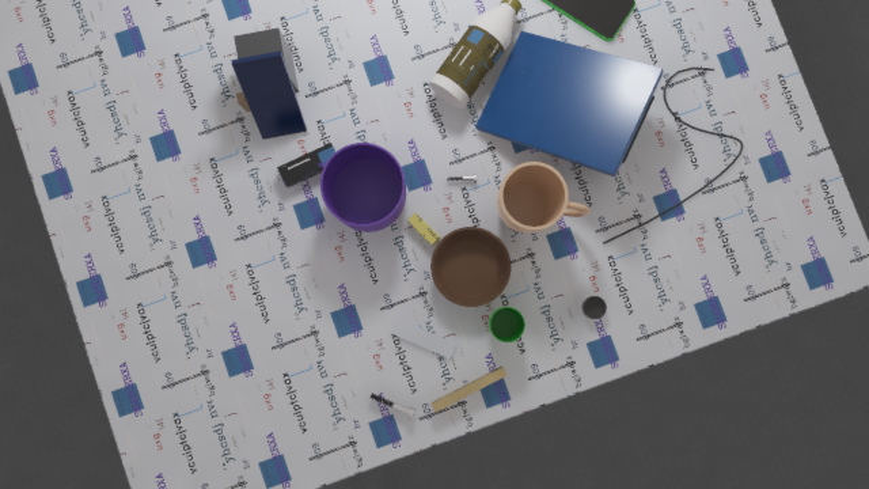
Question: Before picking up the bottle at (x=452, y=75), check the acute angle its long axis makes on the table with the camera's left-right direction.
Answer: about 55°

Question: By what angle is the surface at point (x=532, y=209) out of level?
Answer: about 0°

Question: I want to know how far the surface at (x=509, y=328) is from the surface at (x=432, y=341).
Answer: about 4 inches

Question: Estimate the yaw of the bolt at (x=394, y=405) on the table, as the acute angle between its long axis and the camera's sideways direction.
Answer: about 24°

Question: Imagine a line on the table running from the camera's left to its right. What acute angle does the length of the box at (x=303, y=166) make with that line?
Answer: about 25°

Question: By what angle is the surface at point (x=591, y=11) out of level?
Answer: about 0°

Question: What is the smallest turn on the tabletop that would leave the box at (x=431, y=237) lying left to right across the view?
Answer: about 45°

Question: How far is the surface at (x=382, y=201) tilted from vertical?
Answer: about 90°

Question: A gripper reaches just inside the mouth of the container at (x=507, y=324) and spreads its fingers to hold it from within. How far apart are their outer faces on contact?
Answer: about 2 inches

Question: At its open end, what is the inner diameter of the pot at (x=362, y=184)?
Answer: about 4 inches

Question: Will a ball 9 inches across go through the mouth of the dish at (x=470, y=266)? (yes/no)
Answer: no

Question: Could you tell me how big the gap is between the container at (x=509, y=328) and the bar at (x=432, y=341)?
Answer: about 2 inches

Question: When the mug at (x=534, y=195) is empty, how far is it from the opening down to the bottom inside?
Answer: about 5 inches

